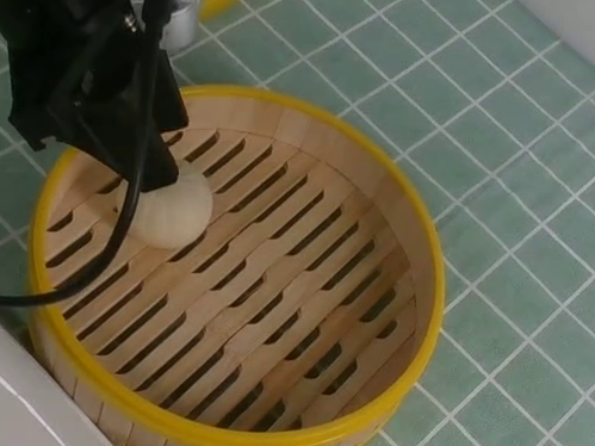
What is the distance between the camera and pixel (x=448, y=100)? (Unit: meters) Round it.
0.76 meters
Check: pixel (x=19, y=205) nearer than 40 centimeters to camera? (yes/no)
no
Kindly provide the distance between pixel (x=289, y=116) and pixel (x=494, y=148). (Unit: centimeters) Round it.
17 centimeters
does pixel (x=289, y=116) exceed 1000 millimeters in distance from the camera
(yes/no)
no
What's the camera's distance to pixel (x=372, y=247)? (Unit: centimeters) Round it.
64 centimeters
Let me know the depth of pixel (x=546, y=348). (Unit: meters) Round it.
0.66 meters
